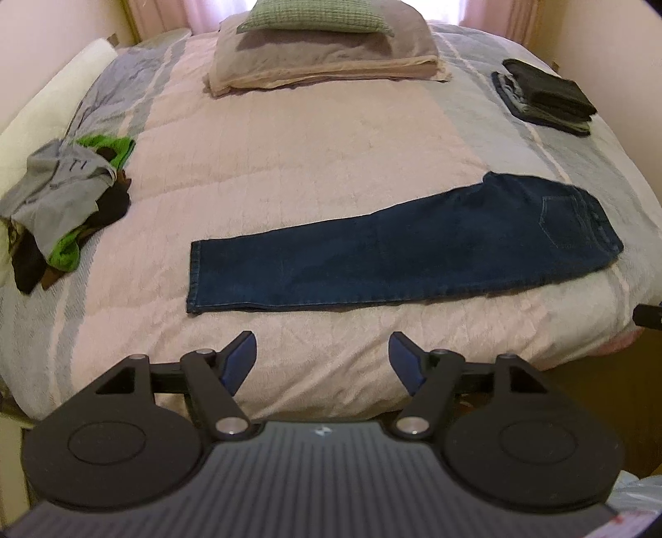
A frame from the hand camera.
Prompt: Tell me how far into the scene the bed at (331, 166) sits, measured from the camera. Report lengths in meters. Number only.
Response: 0.621

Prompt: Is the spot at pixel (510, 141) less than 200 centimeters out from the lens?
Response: yes

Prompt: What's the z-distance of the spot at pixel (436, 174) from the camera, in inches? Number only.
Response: 23.8

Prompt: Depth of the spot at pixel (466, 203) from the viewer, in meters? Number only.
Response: 0.530

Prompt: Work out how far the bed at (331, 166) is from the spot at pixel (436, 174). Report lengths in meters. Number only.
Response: 0.224

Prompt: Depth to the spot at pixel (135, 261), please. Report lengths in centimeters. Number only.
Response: 50.4

